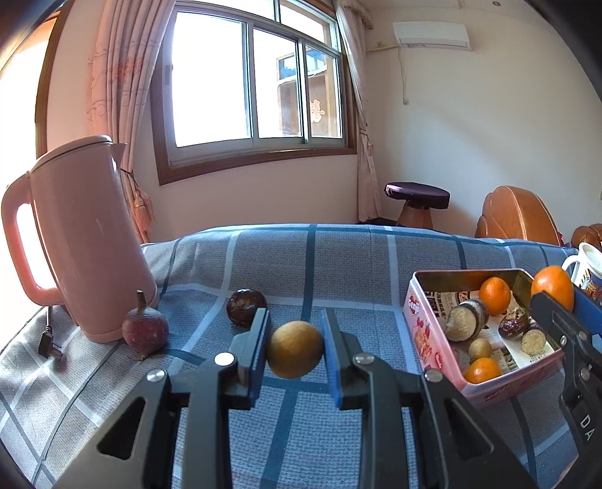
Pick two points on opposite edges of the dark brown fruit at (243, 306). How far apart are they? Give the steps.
True size ≈ 4.4 cm
Edge pixels: (231, 321), (258, 290)
Size in pixels = sqrt((258 - 231)^2 + (321 - 290)^2) = 41 px
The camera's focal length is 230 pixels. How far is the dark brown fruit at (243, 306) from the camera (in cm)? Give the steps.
Depth = focal length * true size / size in pixels = 230 * 4.4 / 41 = 24.7 cm
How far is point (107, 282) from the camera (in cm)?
19.5
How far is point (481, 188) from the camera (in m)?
1.661
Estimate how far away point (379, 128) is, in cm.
208.0
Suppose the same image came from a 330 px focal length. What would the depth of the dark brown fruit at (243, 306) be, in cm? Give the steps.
Depth = focal length * true size / size in pixels = 330 * 4.4 / 41 = 35.4 cm
